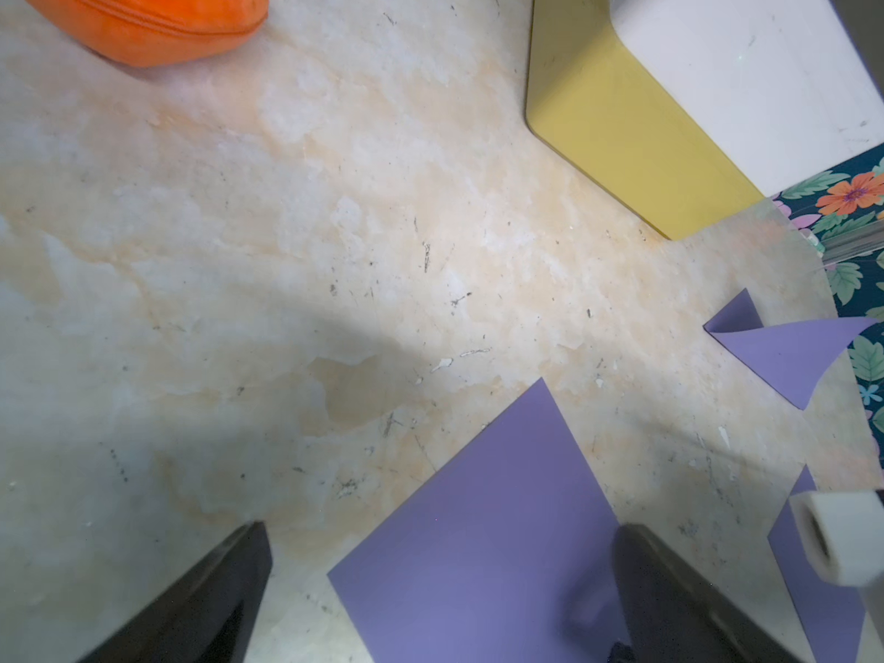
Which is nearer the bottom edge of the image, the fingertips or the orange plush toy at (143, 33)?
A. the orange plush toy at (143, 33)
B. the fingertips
B

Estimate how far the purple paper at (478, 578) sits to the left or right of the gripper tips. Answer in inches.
right 0.5 in

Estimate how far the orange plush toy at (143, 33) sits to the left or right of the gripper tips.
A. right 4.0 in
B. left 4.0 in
B

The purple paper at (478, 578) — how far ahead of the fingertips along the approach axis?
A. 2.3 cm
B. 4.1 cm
B

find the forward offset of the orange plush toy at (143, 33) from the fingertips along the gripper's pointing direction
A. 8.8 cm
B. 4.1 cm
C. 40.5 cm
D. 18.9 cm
A

